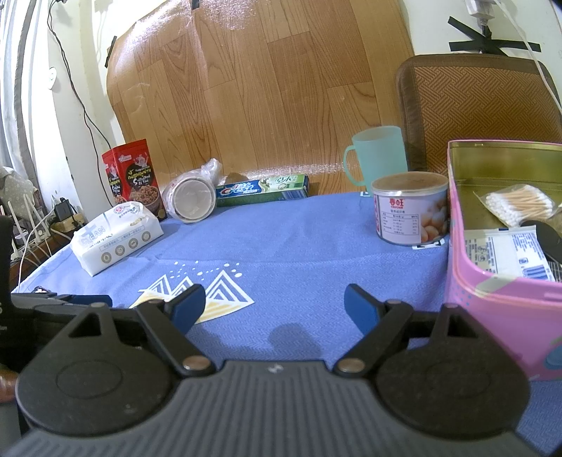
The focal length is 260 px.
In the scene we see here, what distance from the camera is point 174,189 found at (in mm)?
432

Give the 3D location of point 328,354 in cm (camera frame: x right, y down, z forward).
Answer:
(3.1, 7.6, 14.2)

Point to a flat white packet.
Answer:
[502, 251]

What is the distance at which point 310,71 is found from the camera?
0.41 meters

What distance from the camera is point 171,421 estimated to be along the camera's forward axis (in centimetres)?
3.8

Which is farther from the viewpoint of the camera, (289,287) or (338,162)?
(338,162)

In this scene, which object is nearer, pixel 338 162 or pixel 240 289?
pixel 240 289

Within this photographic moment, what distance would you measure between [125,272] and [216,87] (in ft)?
1.32

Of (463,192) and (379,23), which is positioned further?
(379,23)

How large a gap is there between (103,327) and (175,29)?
0.64m

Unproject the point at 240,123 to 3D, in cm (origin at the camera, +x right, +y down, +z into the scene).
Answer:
(-7.3, -21.4, 50.7)

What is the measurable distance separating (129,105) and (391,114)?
0.63 metres

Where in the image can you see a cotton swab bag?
(516, 204)

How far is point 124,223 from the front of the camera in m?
0.37

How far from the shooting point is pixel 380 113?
406 mm

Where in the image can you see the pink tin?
(499,299)

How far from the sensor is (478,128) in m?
0.32

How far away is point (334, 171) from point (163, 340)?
0.45m

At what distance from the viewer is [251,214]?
41.9cm

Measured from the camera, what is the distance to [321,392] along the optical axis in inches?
1.93
